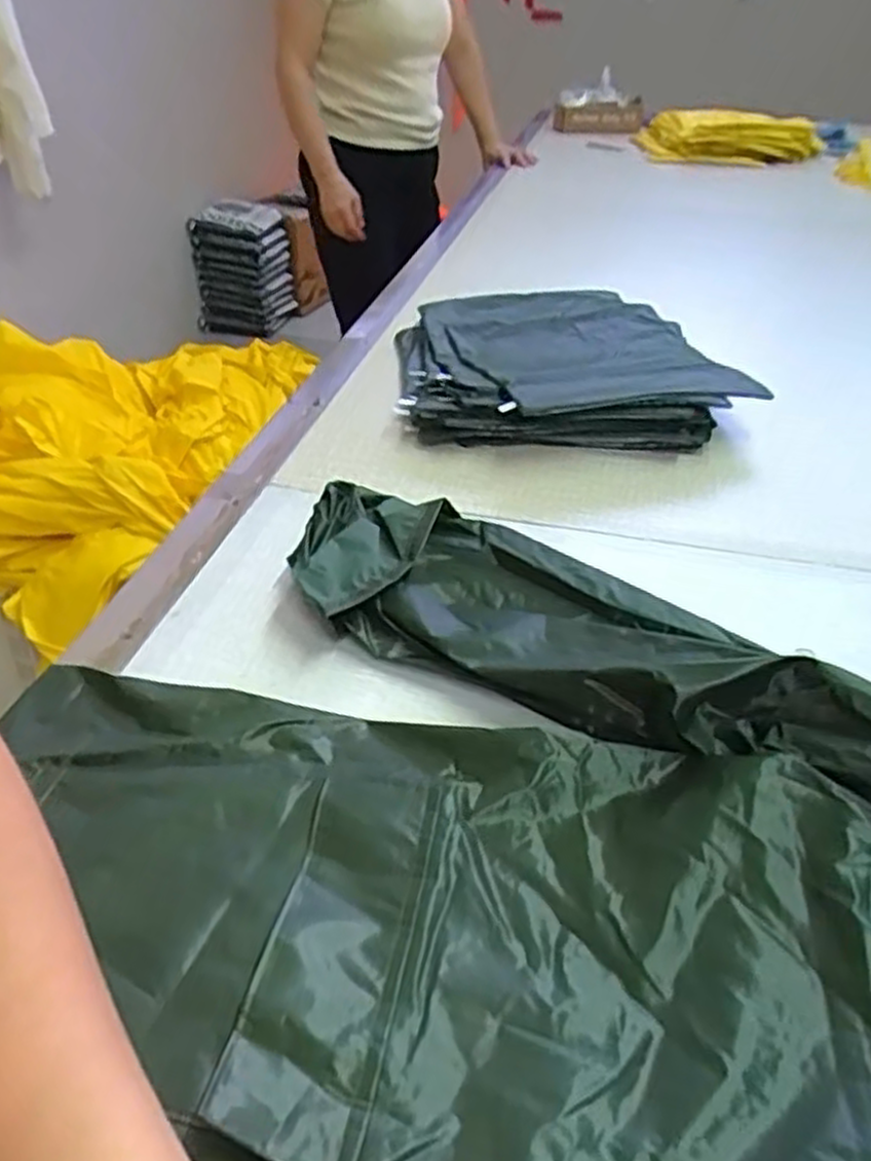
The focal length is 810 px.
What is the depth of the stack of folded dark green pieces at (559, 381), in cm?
91.7
